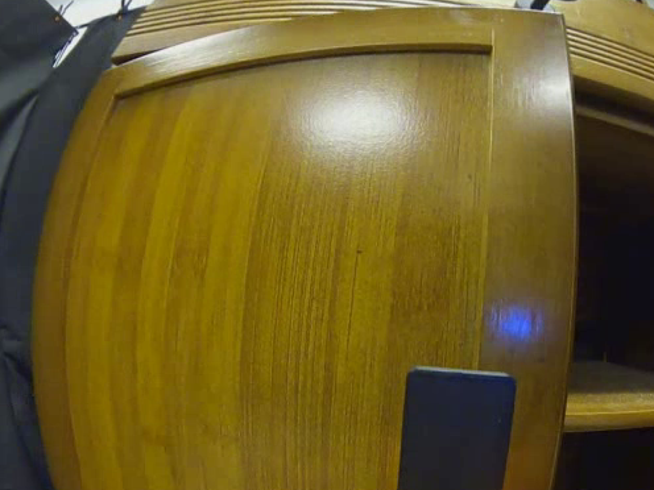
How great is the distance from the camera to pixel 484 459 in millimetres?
88

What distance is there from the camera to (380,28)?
0.591 feet

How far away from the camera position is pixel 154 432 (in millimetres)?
194

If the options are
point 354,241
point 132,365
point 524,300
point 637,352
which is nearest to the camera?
point 524,300

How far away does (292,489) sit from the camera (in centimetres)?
16.4

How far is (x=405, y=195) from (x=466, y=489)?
12.4 cm

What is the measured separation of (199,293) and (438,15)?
0.186 metres

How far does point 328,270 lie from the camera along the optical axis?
17.4 centimetres

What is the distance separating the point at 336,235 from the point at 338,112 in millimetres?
64

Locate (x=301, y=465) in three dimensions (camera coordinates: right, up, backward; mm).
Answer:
(-17, -109, -164)

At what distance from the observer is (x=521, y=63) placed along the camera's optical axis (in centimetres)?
15.2

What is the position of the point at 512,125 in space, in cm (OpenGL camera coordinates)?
(6.9, 5.6, -14.9)

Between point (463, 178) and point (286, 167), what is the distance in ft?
0.256

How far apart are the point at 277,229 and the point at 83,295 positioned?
138 millimetres

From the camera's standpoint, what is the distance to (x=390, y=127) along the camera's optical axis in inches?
6.86

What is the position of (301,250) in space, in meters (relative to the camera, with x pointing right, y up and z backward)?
(-0.011, -0.003, -0.181)

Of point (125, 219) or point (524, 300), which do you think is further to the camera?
point (125, 219)

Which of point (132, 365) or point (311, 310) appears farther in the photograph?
point (132, 365)

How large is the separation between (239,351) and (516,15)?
0.716 ft

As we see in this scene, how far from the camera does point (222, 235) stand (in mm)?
196

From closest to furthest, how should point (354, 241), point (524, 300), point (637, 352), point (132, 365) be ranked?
point (524, 300) → point (354, 241) → point (132, 365) → point (637, 352)

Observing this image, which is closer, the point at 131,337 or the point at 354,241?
the point at 354,241

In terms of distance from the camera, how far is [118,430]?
0.665ft
